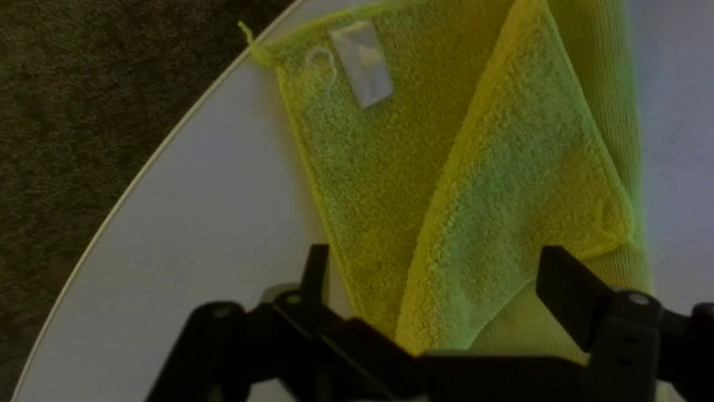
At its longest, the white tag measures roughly 3.8 cm.
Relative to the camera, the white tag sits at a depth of 19.8 cm.
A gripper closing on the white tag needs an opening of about 2.0 cm.
